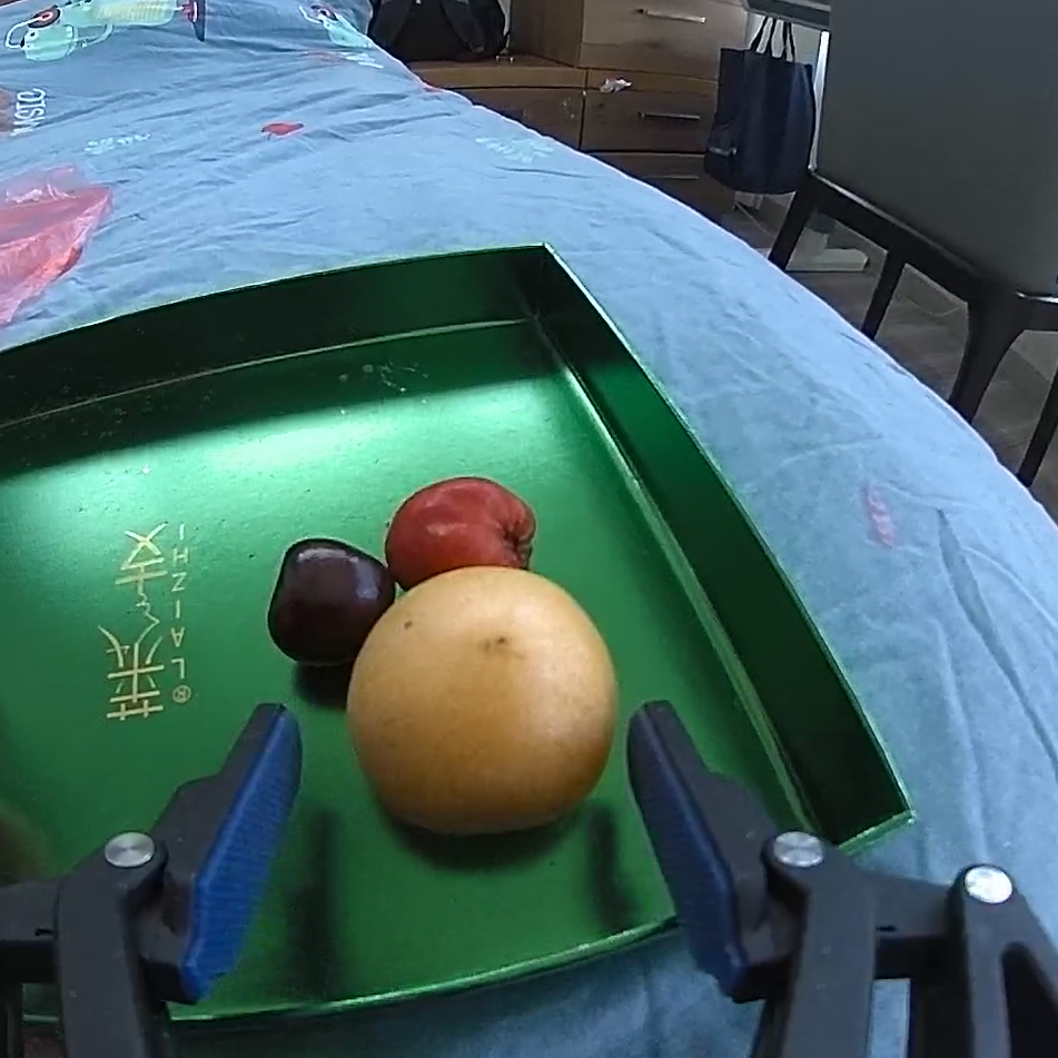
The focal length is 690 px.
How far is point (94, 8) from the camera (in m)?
0.796
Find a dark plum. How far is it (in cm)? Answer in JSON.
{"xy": [328, 599], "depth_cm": 14.6}
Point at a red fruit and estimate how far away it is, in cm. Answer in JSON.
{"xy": [464, 532], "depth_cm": 14.9}
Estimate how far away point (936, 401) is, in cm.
25.4
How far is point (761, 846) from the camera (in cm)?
7.6
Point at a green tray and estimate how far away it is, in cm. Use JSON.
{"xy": [773, 571], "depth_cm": 13.8}
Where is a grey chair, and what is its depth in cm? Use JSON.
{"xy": [951, 148], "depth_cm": 57.6}
